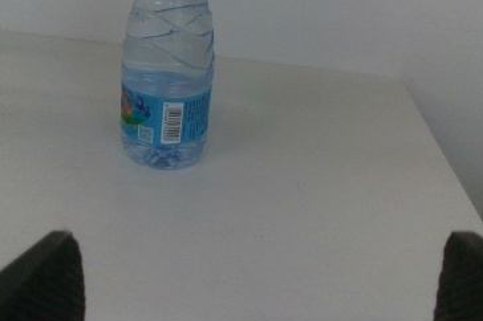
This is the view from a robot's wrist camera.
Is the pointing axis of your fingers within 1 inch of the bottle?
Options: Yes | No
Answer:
No
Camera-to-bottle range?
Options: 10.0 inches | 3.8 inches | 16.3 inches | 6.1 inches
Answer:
16.3 inches
